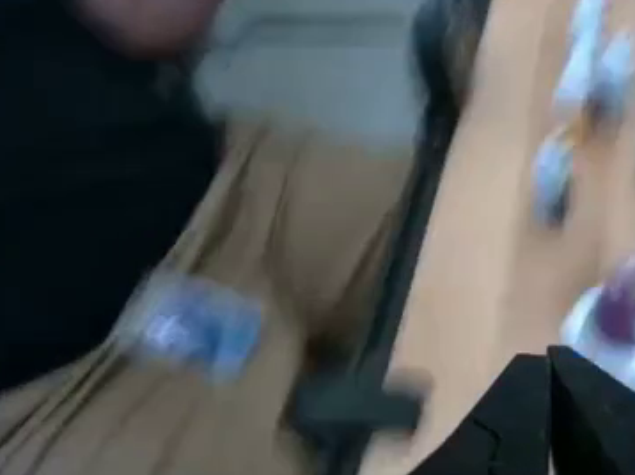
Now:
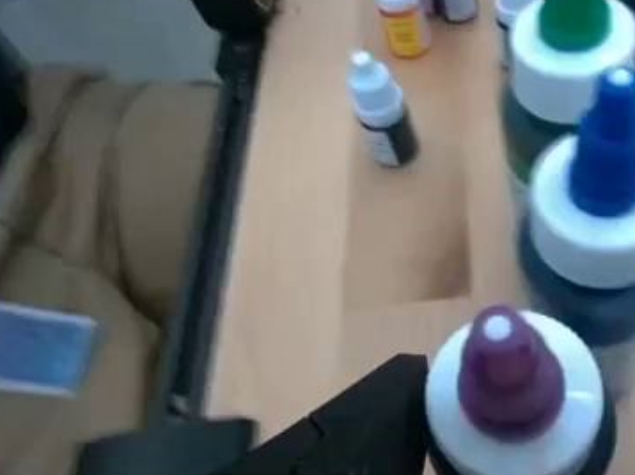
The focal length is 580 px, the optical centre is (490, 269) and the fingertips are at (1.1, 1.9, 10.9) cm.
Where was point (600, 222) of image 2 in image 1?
out of view
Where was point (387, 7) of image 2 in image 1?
[566, 107]
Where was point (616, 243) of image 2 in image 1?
out of view
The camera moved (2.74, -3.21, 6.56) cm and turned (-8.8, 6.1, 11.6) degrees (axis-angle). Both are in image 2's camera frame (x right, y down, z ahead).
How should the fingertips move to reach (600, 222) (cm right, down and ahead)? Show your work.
Match in image 1: out of view, so can't triangulate
Depth by eye ≈ 10.1 cm
Right of the camera = (x − centre x) × depth ÷ focal length = (600 − 490) × 10.1 ÷ 580 = 1.9 cm
Down from the camera = (y − centre y) × depth ÷ focal length = (222 − 269) × 10.1 ÷ 580 = -0.8 cm
Offset = (right, down, depth) − fingertips = (1.9, -0.8, 10.1) − (1.1, 1.9, 10.9) = (0.8, -2.7, -0.8) cm
Would the fingertips close on that exact spot? no
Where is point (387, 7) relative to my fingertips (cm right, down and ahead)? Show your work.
Match in image 1: (566, 107)
Lens distortion: small
Without the rotation = (566, 107) rotated by (8.8, -6.1, -11.6) degrees = (462, 1)
Shift in x = 462 − 387 = 75 px
Pixels from centre = 462 − 490 = -28 px
Depth = (focal length × move right − pixels from centre × move ahead) ÷ shift = (580 × 2.74 − (-28) × 6.56) ÷ 75 = (1589.2 − (-183.68)) ÷ 75 = 1772.88 ÷ 75 = 23.6 cm
Right of the camera = (x − centre x) × depth ÷ focal length = (387 − 490) × 23.6 ÷ 580 = -4.2 cm
Down from the camera = (y − centre y) × depth ÷ focal length = (7 − 269) × 23.6 ÷ 580 = -10.7 cm
Offset = (right, down, depth) − fingertips = (-4.2, -10.7, 23.6) − (1.1, 1.9, 10.9) = (-5.3, -12.6, 12.7) cm
Would the fingertips close on that exact spot? no
